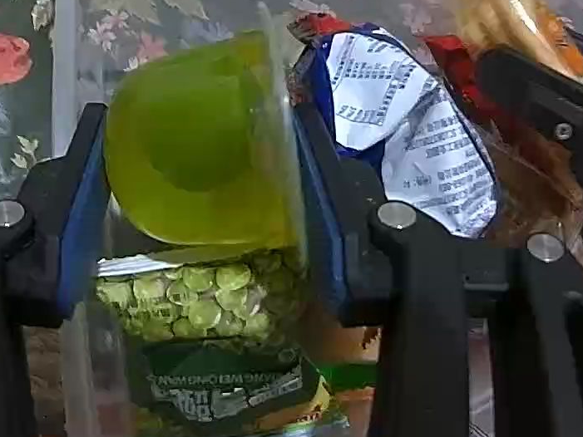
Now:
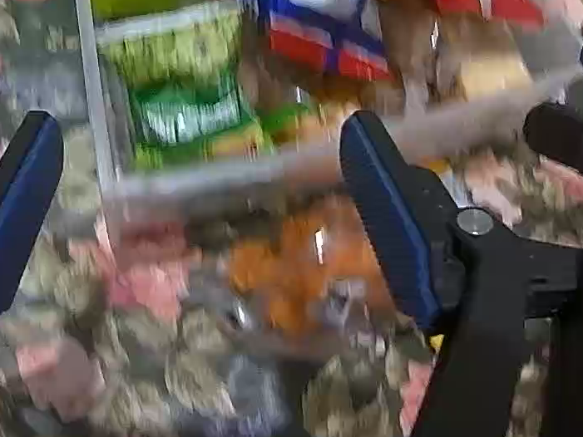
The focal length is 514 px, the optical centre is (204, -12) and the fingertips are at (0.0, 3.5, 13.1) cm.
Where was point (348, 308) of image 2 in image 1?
out of view
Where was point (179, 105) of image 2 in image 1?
[216, 374]
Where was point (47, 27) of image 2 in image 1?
[17, 133]
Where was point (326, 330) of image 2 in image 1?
out of view
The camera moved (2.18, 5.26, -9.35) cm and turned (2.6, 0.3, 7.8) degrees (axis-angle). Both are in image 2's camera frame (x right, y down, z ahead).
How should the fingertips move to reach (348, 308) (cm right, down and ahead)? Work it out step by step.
Same point in image 1: out of view, so can't triangulate
Depth by eye ≈ 15.5 cm
Right of the camera ≈ 5.2 cm
Down from the camera ≈ 11.7 cm
Offset = (right, down, depth) - fingertips = (5.2, 11.7, 15.5) - (0.0, 3.5, 13.1) = (5.2, 8.2, 2.4) cm
Between the fingers? no
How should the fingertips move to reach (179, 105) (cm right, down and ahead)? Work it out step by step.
Same point in image 1: (216, 374)
Lens distortion: too large to triangulate
Depth by eye ≈ 19.0 cm
Right of the camera = (x - centre x) × depth / focal length = (179 - 204) × 19.0 / 514 = -0.9 cm
Down from the camera = (y - centre y) × depth / focal length = (105 - (-12)) × 19.0 / 514 = 4.3 cm
Offset = (right, down, depth) - fingertips = (-0.9, 4.3, 19.0) - (0.0, 3.5, 13.1) = (-0.9, 0.8, 5.9) cm
Between the fingers? no
